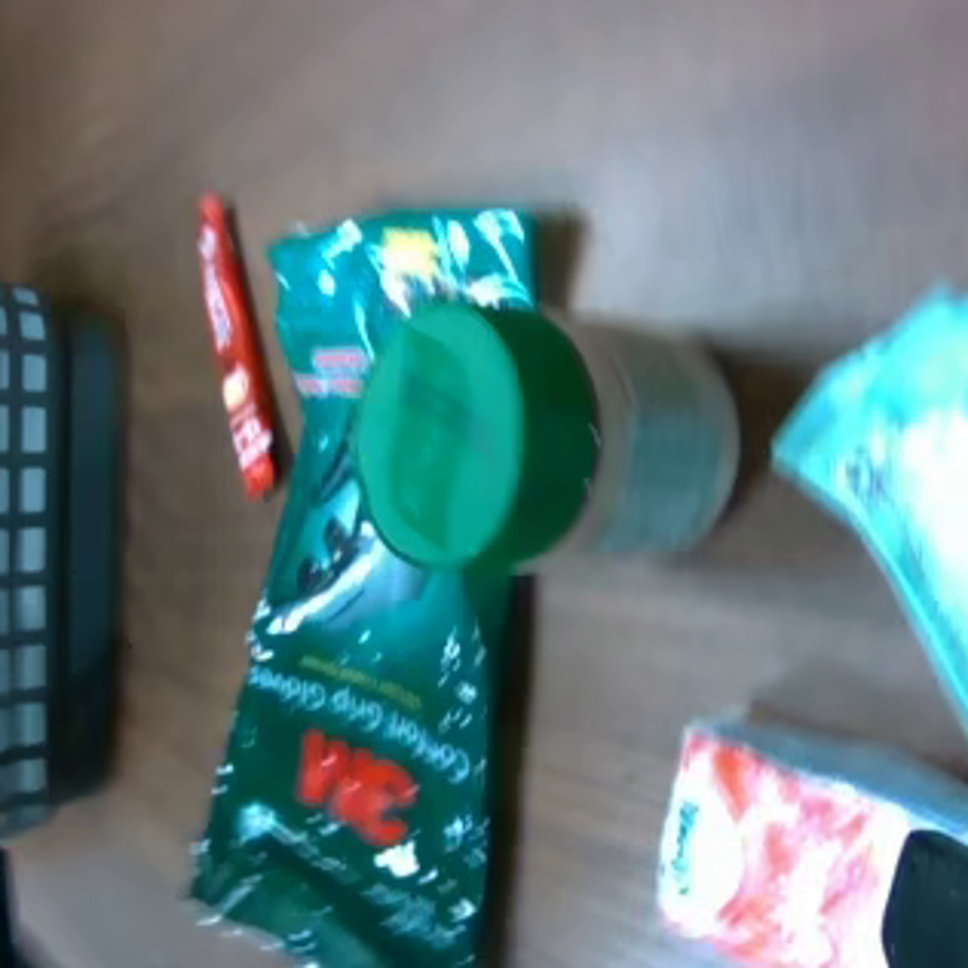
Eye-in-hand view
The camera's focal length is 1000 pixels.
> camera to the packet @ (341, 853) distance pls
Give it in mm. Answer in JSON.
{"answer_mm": 381}
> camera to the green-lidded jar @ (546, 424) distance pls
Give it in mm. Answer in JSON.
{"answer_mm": 216}
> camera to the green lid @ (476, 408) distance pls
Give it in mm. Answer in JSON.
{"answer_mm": 225}
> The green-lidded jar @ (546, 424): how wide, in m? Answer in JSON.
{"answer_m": 0.056}
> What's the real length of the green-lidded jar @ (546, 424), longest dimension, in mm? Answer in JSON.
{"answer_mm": 98}
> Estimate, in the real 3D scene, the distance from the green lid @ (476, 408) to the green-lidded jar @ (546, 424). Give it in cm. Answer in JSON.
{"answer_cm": 1.8}
